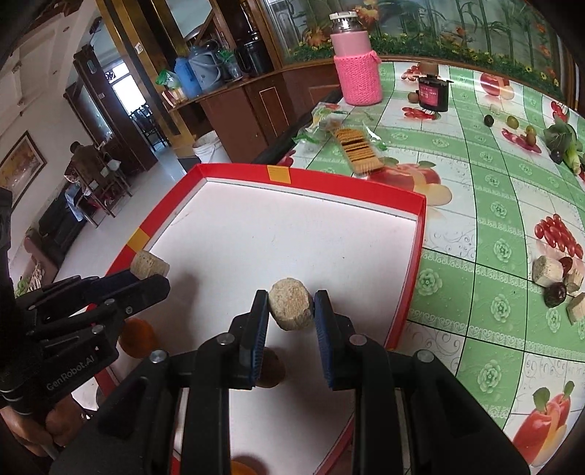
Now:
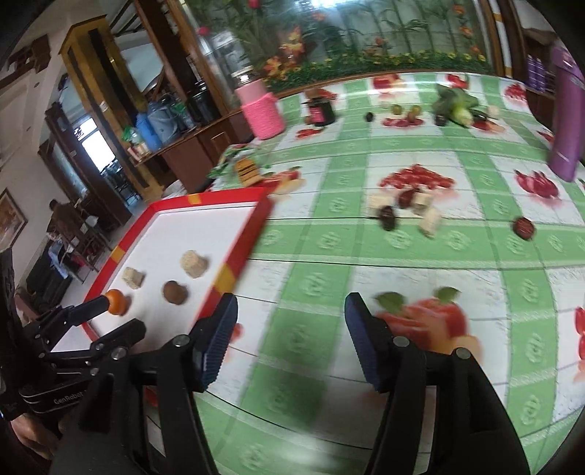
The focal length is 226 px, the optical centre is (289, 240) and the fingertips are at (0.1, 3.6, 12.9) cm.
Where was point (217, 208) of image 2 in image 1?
[320, 199]
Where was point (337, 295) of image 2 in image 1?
[510, 394]
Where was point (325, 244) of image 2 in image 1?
[498, 315]
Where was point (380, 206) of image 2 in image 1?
[554, 279]
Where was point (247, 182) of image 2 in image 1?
[361, 165]
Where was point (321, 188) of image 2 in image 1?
[476, 214]
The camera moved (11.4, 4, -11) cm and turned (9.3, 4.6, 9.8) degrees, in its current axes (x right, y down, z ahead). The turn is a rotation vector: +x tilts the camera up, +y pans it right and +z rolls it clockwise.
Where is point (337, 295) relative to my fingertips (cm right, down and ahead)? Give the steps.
Same point in image 1: (510, 394)
Lens distortion: too large to triangulate
Depth ≈ 17.2 cm
Right of the camera ≈ 3.8 cm
Down from the camera ≈ 4.3 cm
Offset = (right, down, depth) - fingertips = (3.8, 4.3, 17.2) - (0.1, 3.6, 12.9) = (3.7, 0.7, 4.3) cm
Would closing now pinch that exact spot? no
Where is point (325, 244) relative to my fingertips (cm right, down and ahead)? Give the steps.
Same point in image 1: (498, 315)
Lens distortion: too large to triangulate
Depth ≈ 21.4 cm
Right of the camera = (x - centre x) * depth / focal length = (325 - 289) * 21.4 / 226 = 3.4 cm
Down from the camera = (y - centre y) * depth / focal length = (244 - 240) * 21.4 / 226 = 0.4 cm
Offset = (right, down, depth) - fingertips = (3.4, 0.4, 21.4) - (0.1, 3.6, 12.9) = (3.3, -3.2, 8.5) cm
Would closing now pinch that exact spot? no
